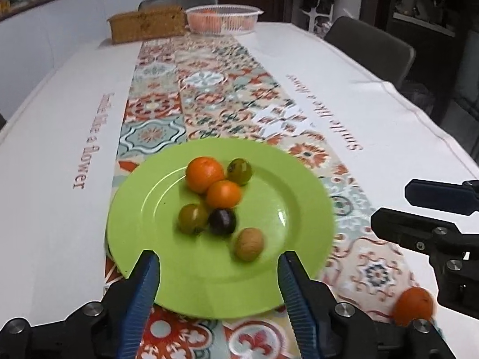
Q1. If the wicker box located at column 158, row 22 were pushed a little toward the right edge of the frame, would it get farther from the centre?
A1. no

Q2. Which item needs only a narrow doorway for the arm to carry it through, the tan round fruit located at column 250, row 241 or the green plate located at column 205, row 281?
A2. the tan round fruit

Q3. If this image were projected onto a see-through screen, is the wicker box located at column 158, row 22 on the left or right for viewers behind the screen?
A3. right

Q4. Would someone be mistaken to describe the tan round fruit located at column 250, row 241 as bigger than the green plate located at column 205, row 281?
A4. yes

